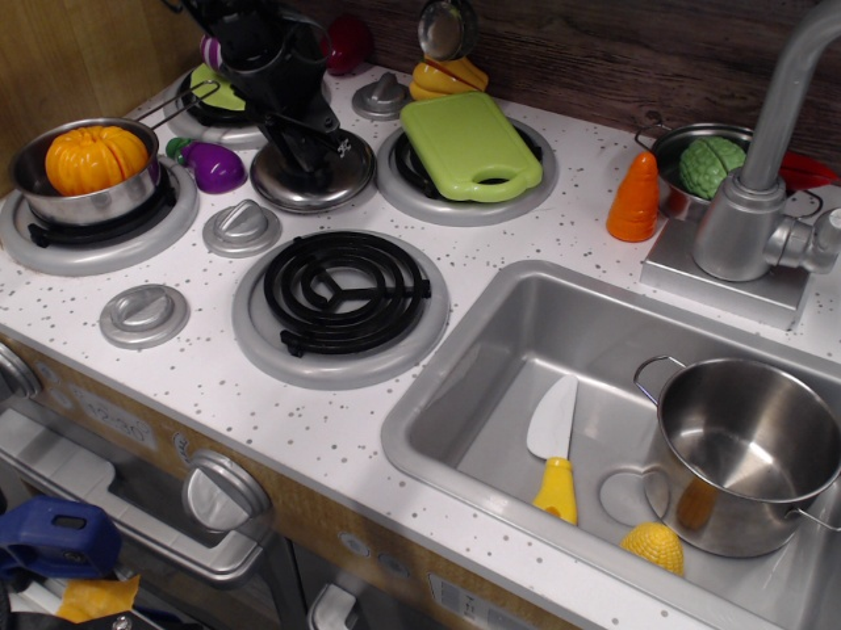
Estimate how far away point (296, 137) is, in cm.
51.2
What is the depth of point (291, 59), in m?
0.482
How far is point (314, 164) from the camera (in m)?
0.535
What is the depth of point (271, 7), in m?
0.442
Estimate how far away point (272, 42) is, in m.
0.461
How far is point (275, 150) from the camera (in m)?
0.557
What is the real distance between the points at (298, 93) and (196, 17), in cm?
8.3
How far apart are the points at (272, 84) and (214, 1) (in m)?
0.058
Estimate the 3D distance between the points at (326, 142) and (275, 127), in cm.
5.3
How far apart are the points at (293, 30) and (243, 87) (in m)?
0.065
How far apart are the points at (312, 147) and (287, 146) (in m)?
0.047
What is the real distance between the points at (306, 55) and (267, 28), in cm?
4.1
